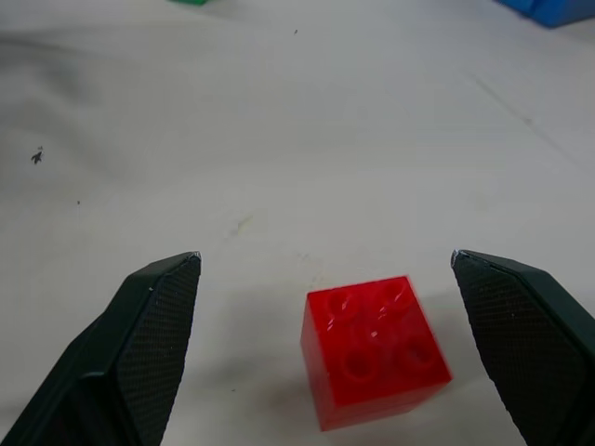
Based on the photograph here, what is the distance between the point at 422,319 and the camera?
0.337 ft

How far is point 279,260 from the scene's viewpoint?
145 millimetres

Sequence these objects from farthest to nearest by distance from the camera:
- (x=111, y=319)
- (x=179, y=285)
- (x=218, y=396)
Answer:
(x=218, y=396) → (x=179, y=285) → (x=111, y=319)

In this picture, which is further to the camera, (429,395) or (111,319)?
(429,395)

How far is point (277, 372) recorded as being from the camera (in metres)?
0.115

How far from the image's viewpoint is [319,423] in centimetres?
10.9

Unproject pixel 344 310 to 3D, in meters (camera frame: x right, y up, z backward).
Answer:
(0.014, -0.025, -0.103)

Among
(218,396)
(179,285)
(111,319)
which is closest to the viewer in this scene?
(111,319)

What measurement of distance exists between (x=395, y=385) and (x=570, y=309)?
0.044 meters

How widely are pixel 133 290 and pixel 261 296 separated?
64 mm

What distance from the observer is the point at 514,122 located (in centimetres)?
21.6

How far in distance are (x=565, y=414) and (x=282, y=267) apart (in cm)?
9.6

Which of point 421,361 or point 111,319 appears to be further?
point 421,361

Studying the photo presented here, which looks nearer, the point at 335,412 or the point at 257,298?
the point at 335,412

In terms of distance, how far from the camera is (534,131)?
0.211 m

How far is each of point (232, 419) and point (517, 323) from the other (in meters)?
0.079

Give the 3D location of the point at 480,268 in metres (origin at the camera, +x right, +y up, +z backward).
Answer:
(0.046, -0.011, -0.089)

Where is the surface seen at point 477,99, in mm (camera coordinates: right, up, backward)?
(115, 77, -227)

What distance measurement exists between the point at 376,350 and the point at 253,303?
48mm

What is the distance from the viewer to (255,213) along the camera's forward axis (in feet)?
0.527

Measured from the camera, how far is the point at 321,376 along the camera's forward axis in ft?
0.325

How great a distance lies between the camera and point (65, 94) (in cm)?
20.8

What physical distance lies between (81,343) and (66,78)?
213mm
